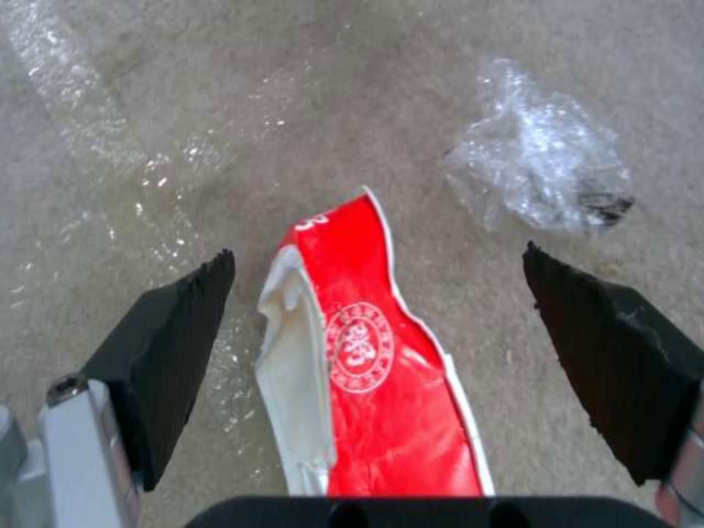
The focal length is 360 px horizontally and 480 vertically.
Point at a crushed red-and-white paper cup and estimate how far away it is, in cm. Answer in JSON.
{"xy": [363, 393], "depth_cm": 18.6}
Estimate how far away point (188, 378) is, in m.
0.091
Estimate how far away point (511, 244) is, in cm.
27.3
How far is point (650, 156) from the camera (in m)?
0.324
